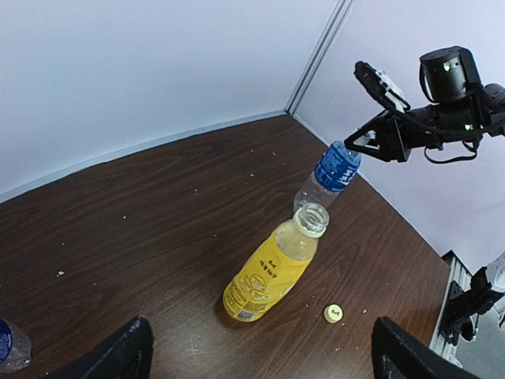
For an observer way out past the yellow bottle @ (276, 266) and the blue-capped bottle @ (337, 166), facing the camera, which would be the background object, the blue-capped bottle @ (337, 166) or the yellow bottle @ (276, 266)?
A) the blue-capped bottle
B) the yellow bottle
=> B
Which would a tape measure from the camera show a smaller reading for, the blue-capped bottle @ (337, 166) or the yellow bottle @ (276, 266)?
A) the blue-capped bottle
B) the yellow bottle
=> B
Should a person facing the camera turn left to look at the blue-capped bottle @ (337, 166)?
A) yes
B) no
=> A
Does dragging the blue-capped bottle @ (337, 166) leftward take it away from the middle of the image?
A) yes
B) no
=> B
